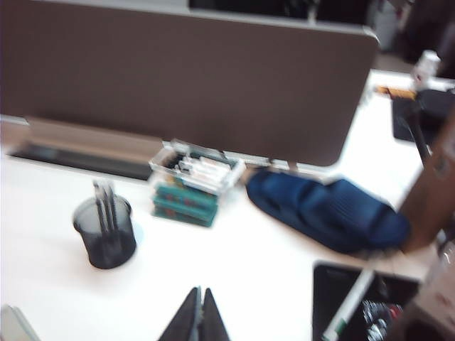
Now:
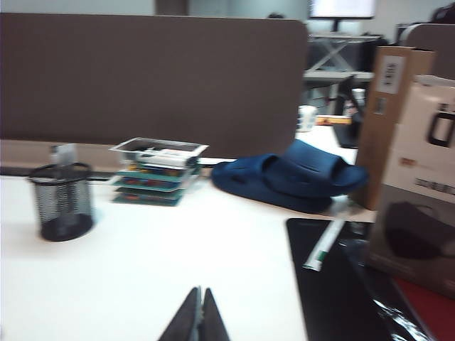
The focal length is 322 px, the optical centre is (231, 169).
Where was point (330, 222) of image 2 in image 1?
[360, 274]
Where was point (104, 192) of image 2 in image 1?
[145, 200]
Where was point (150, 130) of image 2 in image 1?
[190, 124]
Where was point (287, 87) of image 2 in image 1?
[343, 100]
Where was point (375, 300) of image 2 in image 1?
out of view
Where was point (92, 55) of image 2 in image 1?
[131, 47]
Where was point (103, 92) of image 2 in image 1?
[143, 84]
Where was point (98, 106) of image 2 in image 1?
[138, 97]
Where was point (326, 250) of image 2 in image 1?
[347, 320]
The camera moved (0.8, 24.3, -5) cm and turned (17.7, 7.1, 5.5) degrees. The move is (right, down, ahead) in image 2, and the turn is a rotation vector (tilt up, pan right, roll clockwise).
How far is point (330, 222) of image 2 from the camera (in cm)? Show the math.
Same point in image 1: (360, 274)
Lens distortion: small
With the camera's turn undone = (360, 274) rotated by (-17.7, -7.1, -5.5) degrees = (347, 379)
Disparity in y = 379 − 222 = 157 px
Pixels from centre = 379 − 169 = 210 px
Depth = (focal length × move down − pixels from centre × move ahead) ÷ disparity = (322 × 24.3 − 210 × (-5)) ÷ 157 = (7824.6 − (-1050)) ÷ 157 = 8874.6 ÷ 157 = 56.5 cm
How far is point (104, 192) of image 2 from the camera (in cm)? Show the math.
Same point in image 1: (145, 200)
Lens distortion: small
With the camera's turn undone = (145, 200) rotated by (-17.7, -7.1, -5.5) degrees = (99, 323)
Disparity in y = 323 − 192 = 131 px
Pixels from centre = 323 − 169 = 154 px
Depth = (focal length × move down − pixels from centre × move ahead) ÷ disparity = (322 × 24.3 − 154 × (-5)) ÷ 131 = (7824.6 − (-770)) ÷ 131 = 8594.6 ÷ 131 = 65.6 cm
